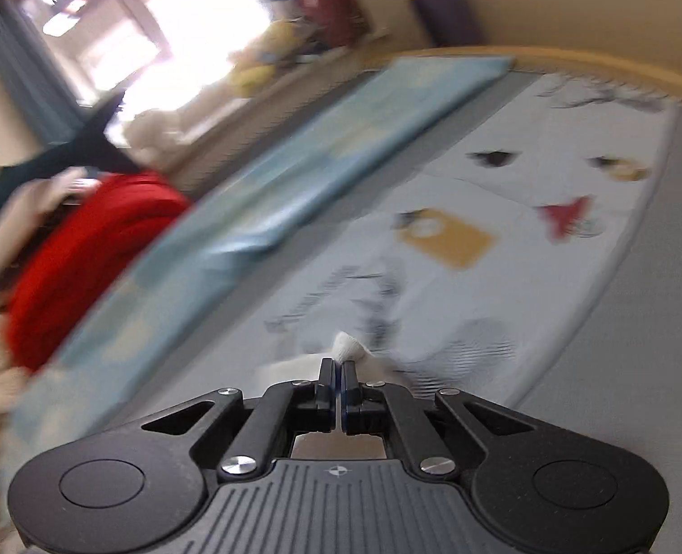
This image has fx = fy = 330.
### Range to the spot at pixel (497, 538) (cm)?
Approx. 3.6 centimeters

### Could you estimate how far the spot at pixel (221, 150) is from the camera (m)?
Approx. 1.039 meters

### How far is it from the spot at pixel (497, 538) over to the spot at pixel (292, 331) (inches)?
Approx. 13.5 inches

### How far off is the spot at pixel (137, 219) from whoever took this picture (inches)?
Approx. 22.6 inches

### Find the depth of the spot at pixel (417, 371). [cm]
Approx. 26.7 centimeters

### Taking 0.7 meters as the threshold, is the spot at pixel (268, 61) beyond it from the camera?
Yes

